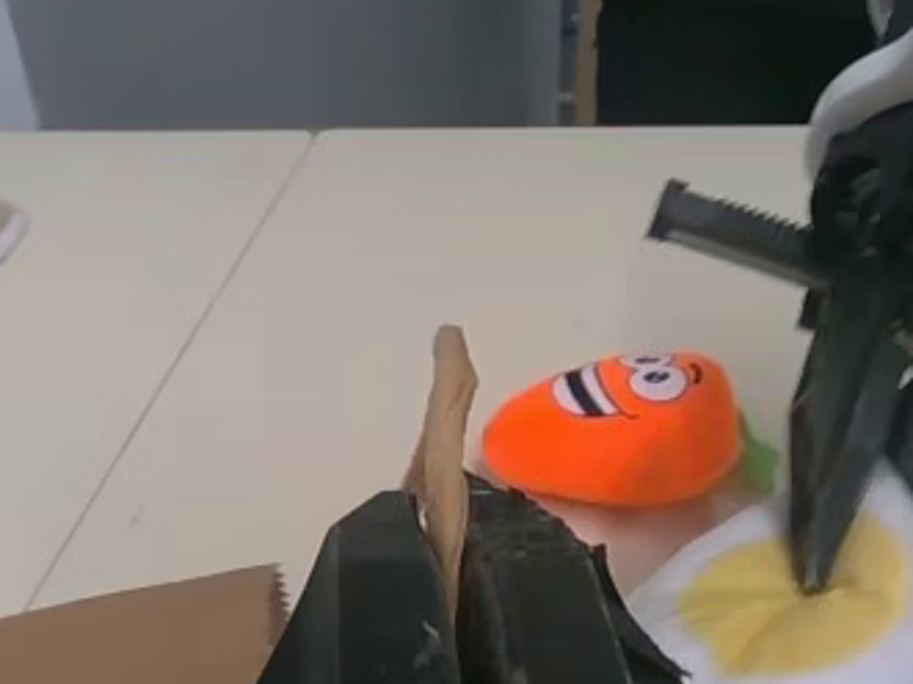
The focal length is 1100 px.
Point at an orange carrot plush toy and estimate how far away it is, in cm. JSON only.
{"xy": [610, 426], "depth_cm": 39.0}
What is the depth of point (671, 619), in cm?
19.7
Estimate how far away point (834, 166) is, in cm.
23.2
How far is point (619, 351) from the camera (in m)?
0.487
